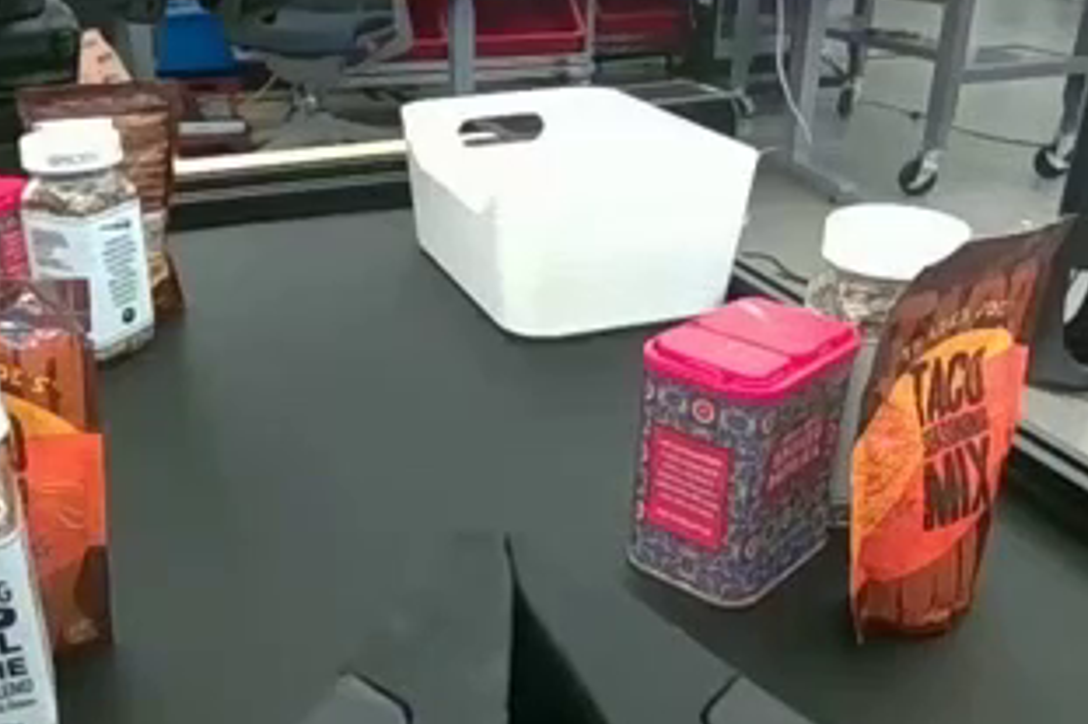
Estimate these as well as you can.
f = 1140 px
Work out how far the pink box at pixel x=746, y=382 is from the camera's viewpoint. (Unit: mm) Approx. 332 millimeters
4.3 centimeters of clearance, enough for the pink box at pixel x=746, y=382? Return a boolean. False
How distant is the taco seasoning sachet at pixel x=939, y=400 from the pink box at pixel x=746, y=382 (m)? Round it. Approx. 0.06 meters
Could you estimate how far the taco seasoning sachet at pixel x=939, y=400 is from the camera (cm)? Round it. Approx. 33 centimeters
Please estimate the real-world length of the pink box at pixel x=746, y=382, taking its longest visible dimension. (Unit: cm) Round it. Approx. 10 centimeters
